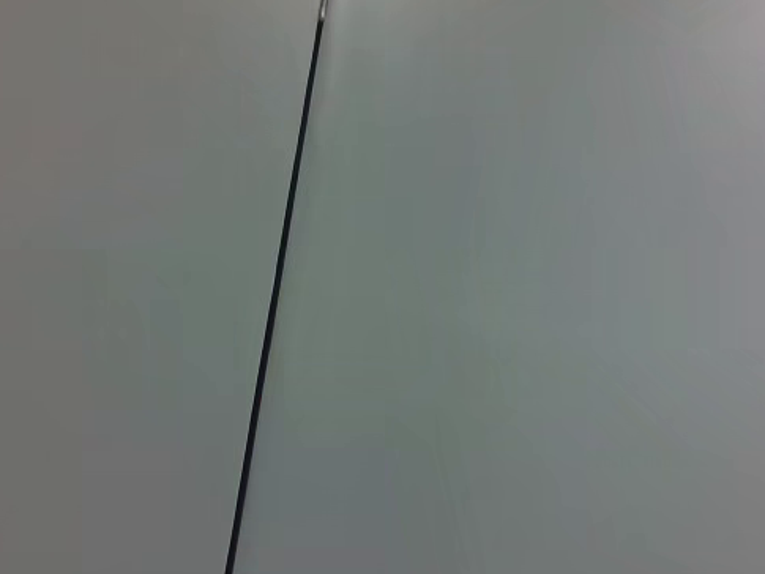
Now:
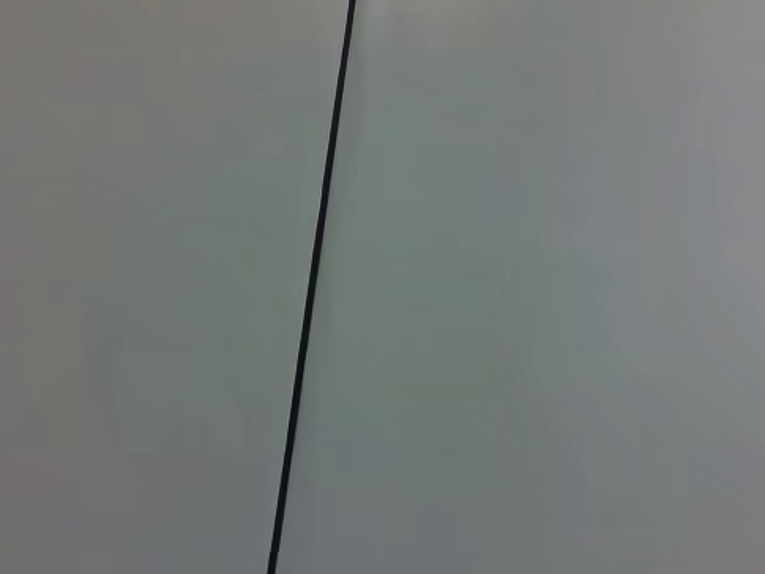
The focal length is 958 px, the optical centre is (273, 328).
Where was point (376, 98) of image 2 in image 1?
[329, 185]
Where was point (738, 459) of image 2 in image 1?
[643, 534]
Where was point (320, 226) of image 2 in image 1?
[275, 302]
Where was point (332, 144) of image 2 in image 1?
[287, 225]
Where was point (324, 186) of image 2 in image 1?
[279, 265]
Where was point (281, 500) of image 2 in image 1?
[230, 561]
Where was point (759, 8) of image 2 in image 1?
[674, 121]
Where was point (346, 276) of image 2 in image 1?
[297, 350]
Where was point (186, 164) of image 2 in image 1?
[153, 239]
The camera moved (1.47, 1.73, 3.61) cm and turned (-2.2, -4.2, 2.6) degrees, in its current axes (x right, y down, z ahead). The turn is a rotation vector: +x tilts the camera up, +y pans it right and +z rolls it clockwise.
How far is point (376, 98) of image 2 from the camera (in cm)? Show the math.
Match in image 1: (329, 185)
Lens distortion: small
With the camera's turn undone = (329, 185) rotated by (2.2, 4.2, -2.6) degrees = (393, 142)
Disparity in y = 142 - 98 = 44 px
Pixels from centre = 142 - 328 = -186 px
Depth = (focal length * move down - pixels from centre * move ahead) / disparity = (958 * 1.73 - (-186) * 3.61) / 44 = (1657.34 - (-671.46)) / 44 = 2328.8 / 44 = 52.9 cm
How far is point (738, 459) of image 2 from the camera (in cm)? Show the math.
Match in image 1: (643, 534)
Lens distortion: small
With the camera's turn undone = (643, 534) rotated by (2.2, 4.2, -2.6) degrees = (732, 483)
Disparity in y = 483 - 459 = 24 px
Pixels from centre = 483 - 328 = 155 px
Depth = (focal length * move down - pixels from centre * move ahead) / disparity = (958 * 1.73 - 155 * 3.61) / 24 = (1657.34 - 559.55) / 24 = 1097.79 / 24 = 45.7 cm
